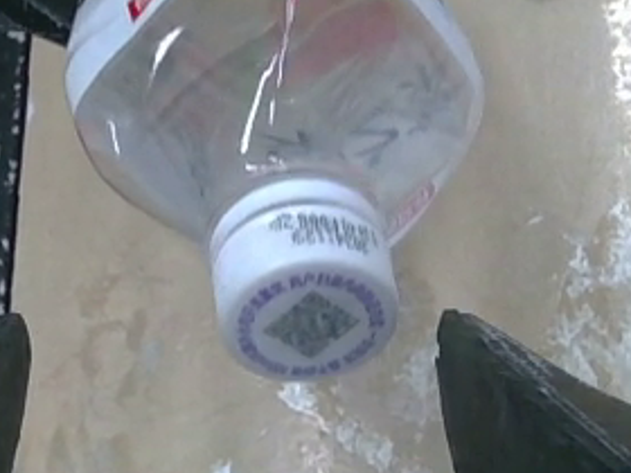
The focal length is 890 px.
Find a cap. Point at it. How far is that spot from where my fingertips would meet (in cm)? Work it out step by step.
Where the fingertips would meet: pixel (228, 334), depth ≈ 14.9 cm
Cap: pixel (305, 293), depth ≈ 13.6 cm
Forward = object depth − fingertip depth = 13.6 − 14.9 = -1.3 cm
Right of the fingertips ≈ 1.2 cm
Down from the fingertips ≈ -0.8 cm
Total distance = √(forward² + right² + down²) = √((-1.3)² + 1.2² + (-0.8)²) = 1.9 cm
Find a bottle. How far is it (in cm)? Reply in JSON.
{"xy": [276, 91], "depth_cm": 15.6}
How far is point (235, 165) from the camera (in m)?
0.157
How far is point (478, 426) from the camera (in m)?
0.121
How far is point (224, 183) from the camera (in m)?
0.159
